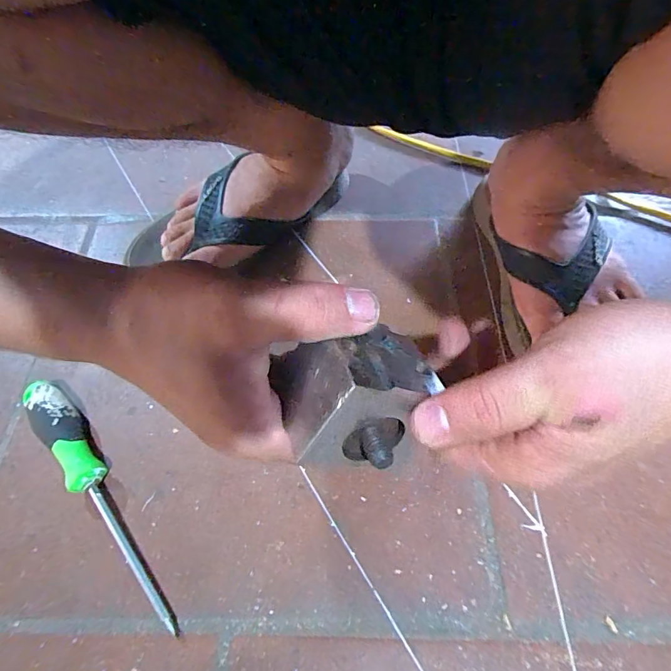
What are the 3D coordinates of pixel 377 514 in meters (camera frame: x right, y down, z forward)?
(0.033, 0.140, 0.350)

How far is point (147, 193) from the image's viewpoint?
553mm

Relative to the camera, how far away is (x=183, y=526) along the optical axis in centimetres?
34.8

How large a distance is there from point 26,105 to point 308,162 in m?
0.255

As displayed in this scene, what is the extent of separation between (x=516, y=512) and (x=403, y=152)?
0.455m

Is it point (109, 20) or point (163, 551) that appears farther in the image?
point (163, 551)

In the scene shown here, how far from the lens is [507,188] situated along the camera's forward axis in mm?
432

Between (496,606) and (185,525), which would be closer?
(496,606)

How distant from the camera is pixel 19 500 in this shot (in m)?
0.362

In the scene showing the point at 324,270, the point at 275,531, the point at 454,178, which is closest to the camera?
the point at 275,531

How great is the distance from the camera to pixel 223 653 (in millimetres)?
305

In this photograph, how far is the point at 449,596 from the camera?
0.319 meters

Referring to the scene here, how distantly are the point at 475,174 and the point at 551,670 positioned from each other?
0.483m

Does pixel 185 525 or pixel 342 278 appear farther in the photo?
pixel 342 278

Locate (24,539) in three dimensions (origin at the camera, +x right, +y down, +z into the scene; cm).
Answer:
(-24.1, 15.7, 34.5)

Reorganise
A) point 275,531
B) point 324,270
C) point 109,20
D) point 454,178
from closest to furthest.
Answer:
point 109,20
point 275,531
point 324,270
point 454,178

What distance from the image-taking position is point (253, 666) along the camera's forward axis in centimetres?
30.0

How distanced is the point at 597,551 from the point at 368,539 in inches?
6.62

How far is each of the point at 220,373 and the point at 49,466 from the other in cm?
28.6

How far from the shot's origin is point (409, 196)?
1.810 ft

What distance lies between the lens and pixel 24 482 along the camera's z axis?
1.216 feet

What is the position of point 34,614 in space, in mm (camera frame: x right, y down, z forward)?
(-214, 198, 318)

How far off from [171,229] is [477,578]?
42.7 cm
